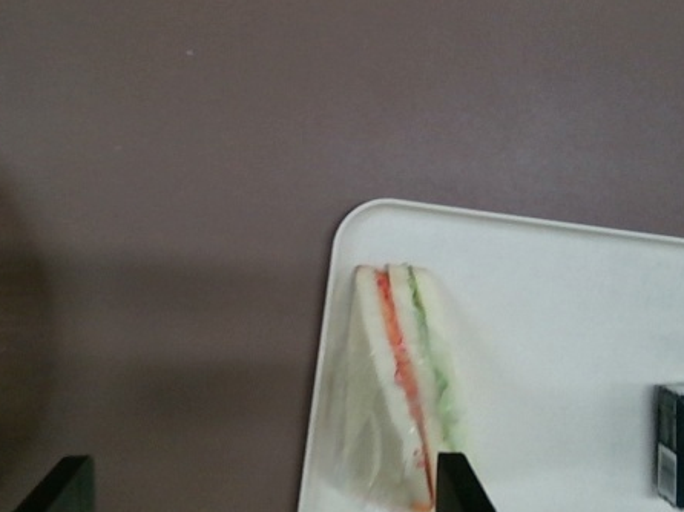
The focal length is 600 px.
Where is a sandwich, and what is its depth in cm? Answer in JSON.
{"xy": [401, 402], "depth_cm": 33.4}
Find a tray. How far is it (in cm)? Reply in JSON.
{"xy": [582, 316], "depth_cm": 38.8}
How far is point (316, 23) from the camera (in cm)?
38.2
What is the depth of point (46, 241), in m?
0.381
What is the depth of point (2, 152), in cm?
37.9
